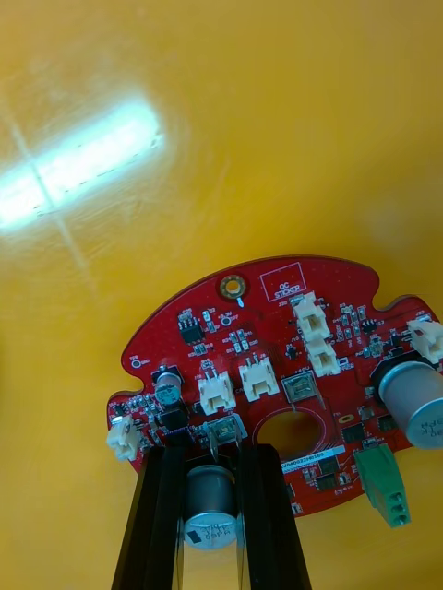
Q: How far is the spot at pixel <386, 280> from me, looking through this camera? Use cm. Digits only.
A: 10.0
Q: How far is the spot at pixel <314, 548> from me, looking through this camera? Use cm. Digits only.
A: 12.4
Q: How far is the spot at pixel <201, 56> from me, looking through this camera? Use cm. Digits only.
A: 8.9
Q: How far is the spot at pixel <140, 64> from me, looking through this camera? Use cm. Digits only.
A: 9.0
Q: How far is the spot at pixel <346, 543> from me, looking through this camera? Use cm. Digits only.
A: 12.3
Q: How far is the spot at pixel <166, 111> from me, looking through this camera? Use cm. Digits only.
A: 9.2
